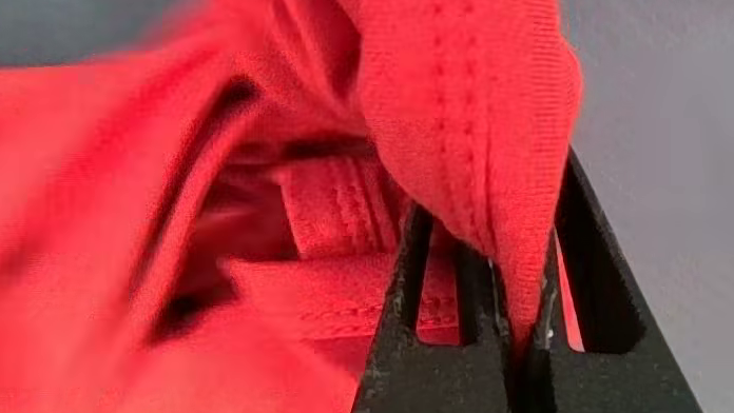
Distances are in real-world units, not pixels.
Operator: The point at (722,227) to the point at (112,7), how far? A rough figure will do.
Robot: ~9 inches
Operator: Along the viewing direction, how far away is the point at (611,95)? A rough figure will do.
Robot: Looks like 9 inches.
Operator: Camera-to-point at (727,361) range? A rough figure will do.
Robot: Looks like 10 inches.
